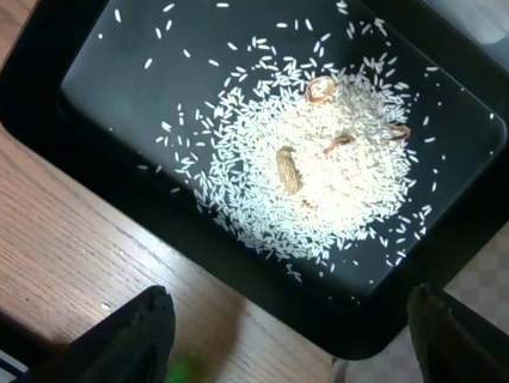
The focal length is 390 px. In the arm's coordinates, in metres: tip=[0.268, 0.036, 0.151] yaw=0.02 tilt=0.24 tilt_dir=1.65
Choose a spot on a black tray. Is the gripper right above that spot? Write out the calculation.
Black tray: pixel (91, 129)
Where the gripper would land: (289, 172)
Gap right in the picture ≈ -0.130 m
Gap up in the picture ≈ 0.024 m
Picture right, in the arm's axes = (cos(yaw), sin(yaw)) = (cos(0.02), sin(0.02)) = (1.000, 0.020)
Picture up, in the arm's axes = (-sin(yaw), cos(yaw)) = (-0.020, 1.000)
Move = gap right * picture right + gap up * picture up = -0.130 * (1.000, 0.020) + 0.024 * (-0.020, 1.000) = (-0.130, 0.021) m
Goal = tip + move = (0.268, 0.036) + (-0.130, 0.021) = (0.138, 0.057) m
Distance to move = sqrt((-0.130)^2 + 0.021^2) = 0.132 m
Lined up (within 0.02 m)? 0.132 >= 0.02, so no
